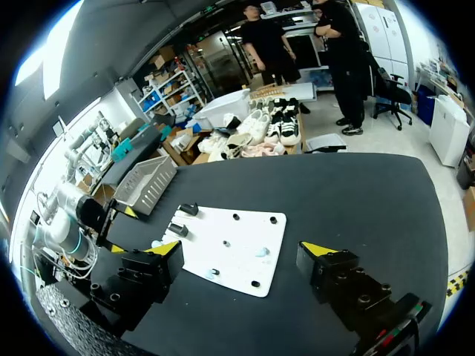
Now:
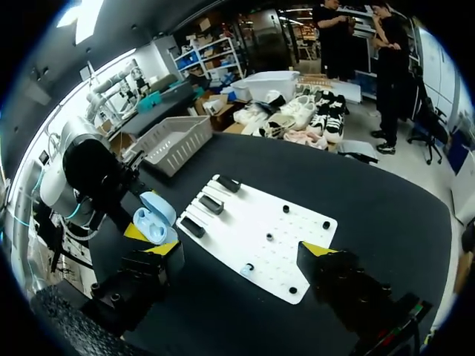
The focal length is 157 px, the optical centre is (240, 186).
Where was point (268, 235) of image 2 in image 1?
[224, 242]
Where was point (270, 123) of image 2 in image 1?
[229, 145]
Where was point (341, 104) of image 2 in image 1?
[293, 107]
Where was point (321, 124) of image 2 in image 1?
[277, 131]
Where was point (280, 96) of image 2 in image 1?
[234, 117]
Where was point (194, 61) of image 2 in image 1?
[157, 101]
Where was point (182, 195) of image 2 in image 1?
[158, 228]
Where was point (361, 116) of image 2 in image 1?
[323, 110]
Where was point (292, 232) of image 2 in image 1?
[244, 235]
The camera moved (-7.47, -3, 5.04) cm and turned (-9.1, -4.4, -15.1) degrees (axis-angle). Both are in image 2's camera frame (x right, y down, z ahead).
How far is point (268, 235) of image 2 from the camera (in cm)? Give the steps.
In image 1: (224, 242)
Lens distortion: small
With the camera's turn undone = (224, 242) rotated by (9.1, 4.4, 15.1) degrees = (226, 211)
Shift in x = 226 - 268 = -42 px
Pixels from centre = 226 - 240 = -14 px
Depth = (focal length * move right - pixels from centre * move ahead) / shift = (157 * (-7.47) - (-14) * 5.04) / (-42) = (-1172.79 - (-70.56)) / (-42) = -1102.23 / (-42) = 26.2 cm
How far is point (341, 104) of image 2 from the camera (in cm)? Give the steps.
In image 1: (293, 107)
Lens distortion: too large to triangulate
Estimated depth: about 78.0 cm
